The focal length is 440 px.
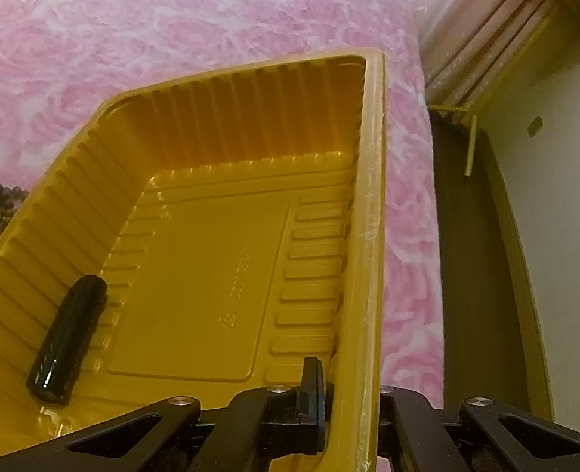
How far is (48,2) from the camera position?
0.457 m

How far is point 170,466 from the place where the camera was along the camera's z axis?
0.070 meters

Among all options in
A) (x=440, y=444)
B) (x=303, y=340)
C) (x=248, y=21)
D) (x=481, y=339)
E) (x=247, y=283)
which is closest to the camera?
(x=440, y=444)

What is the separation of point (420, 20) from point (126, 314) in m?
1.848

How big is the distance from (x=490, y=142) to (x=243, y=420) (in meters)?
2.189

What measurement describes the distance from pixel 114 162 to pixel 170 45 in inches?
10.26

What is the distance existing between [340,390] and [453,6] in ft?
6.274

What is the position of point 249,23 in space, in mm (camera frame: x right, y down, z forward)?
(-65, -320, 617)

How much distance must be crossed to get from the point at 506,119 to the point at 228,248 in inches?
81.09

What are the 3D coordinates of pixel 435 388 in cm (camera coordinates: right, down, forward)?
(11.4, 12.0, 32.4)

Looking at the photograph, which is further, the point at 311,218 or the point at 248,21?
the point at 248,21

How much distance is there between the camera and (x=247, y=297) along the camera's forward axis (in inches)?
8.04

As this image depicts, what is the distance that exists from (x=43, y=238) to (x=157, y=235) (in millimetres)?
79

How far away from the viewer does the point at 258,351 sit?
0.181 m

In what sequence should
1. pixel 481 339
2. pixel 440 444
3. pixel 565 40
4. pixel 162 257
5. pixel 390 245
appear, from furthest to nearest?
1. pixel 565 40
2. pixel 481 339
3. pixel 390 245
4. pixel 162 257
5. pixel 440 444

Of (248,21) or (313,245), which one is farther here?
(248,21)

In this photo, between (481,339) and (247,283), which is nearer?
(247,283)

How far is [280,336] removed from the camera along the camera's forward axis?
0.184 meters

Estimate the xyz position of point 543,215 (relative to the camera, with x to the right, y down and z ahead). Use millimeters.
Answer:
(931, -87, 1460)

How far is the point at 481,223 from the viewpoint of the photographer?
5.372ft

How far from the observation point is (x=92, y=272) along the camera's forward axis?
0.846ft

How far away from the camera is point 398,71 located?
0.692 m

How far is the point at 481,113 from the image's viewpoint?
6.426 feet
